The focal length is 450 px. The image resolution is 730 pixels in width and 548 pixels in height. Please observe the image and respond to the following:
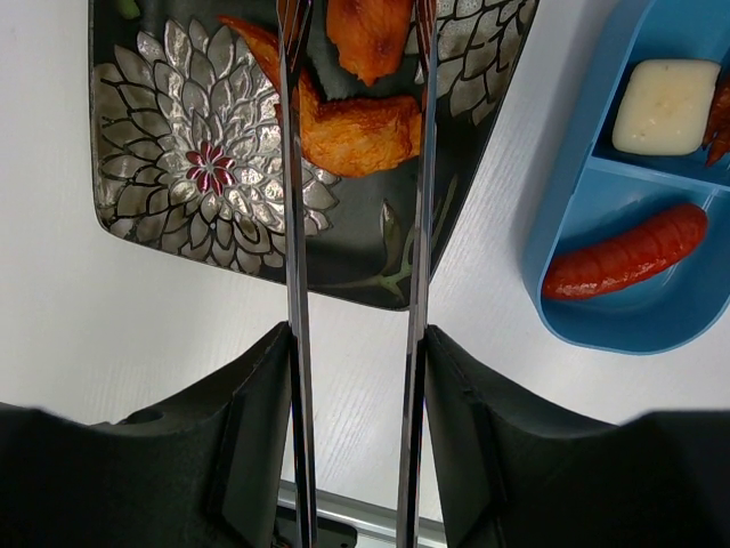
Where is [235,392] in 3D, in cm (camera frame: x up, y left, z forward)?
(-2.2, 2.6, 8.8)

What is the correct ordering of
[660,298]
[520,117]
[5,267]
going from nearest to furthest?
1. [520,117]
2. [660,298]
3. [5,267]

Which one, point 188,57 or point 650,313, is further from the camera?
point 650,313

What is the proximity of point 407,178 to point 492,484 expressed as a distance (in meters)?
0.191

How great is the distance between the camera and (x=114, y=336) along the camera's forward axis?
0.315 meters

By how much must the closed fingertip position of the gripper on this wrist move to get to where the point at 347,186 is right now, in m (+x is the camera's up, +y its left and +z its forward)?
(0.070, 0.009, 0.099)

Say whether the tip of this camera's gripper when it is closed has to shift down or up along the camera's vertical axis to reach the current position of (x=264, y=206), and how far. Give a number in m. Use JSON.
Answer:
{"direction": "up", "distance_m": 0.061}

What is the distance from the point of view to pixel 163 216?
0.251 m

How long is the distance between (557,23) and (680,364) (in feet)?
0.771

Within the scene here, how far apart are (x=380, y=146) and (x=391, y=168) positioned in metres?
0.023

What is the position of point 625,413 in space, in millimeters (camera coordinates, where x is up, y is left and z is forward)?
(-99, -189, 321)

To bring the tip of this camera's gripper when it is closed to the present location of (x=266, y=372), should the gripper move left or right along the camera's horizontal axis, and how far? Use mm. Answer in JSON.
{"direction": "left", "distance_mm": 21}

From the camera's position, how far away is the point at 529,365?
306 millimetres

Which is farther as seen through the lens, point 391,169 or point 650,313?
point 650,313

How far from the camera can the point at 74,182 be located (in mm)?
265

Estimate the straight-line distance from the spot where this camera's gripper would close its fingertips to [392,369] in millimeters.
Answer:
172

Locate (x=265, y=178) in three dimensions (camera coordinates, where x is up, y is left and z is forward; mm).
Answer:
(56, 57, 248)

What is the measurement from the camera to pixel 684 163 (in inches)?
8.72

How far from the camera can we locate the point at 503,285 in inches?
11.04

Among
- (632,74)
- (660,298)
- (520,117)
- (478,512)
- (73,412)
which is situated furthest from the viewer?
(73,412)

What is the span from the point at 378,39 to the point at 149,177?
0.468ft

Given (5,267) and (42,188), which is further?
(5,267)

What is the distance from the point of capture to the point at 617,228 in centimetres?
25.5

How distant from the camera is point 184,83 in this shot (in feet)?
0.743

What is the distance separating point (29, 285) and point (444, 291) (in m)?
0.280

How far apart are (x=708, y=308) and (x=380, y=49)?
220mm

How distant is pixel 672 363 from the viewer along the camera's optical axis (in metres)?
0.299
